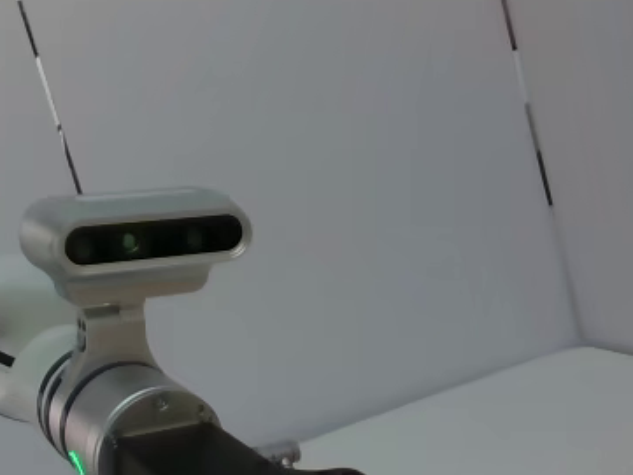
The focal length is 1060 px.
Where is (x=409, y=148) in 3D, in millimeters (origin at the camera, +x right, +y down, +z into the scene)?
(81, -78, 946)

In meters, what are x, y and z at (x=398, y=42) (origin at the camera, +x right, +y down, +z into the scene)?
(0.070, -0.166, 0.935)

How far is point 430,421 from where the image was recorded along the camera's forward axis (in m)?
0.887

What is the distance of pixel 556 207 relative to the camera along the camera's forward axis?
0.977 m

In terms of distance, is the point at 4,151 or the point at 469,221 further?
the point at 469,221

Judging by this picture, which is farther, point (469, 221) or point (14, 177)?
point (469, 221)

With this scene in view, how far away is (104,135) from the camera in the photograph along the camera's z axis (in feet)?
2.858

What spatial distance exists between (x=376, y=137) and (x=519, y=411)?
264 millimetres

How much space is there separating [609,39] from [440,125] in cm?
16.7

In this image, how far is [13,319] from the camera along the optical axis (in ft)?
1.802

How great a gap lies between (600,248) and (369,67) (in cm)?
25.1

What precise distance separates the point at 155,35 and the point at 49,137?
120mm

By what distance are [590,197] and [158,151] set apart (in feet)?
1.199

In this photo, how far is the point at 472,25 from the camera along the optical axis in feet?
3.127

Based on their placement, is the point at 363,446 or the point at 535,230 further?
the point at 535,230

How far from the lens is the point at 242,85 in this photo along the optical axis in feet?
2.953

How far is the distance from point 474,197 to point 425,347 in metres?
0.142

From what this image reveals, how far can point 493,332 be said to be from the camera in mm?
980

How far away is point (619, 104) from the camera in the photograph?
0.850 metres

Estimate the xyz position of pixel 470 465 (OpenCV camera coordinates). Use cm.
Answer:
(11.0, 16.3, 76.0)

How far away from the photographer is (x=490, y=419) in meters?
0.854
